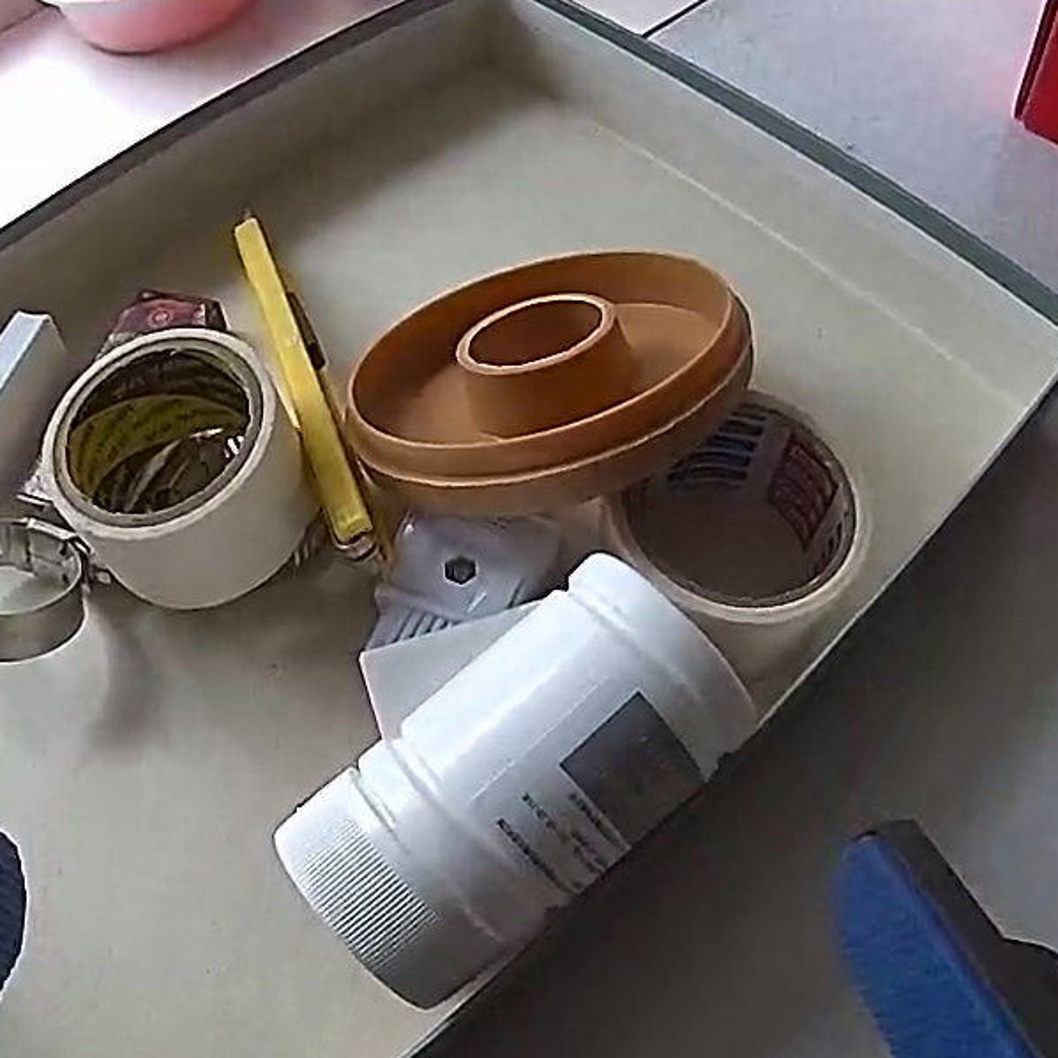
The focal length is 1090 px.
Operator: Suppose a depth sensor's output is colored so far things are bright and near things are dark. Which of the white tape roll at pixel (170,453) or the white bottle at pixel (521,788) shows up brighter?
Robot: The white tape roll.
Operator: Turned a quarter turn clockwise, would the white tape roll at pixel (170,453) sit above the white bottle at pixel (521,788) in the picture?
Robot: Yes.
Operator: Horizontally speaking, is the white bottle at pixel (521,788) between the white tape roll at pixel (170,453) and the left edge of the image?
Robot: No.
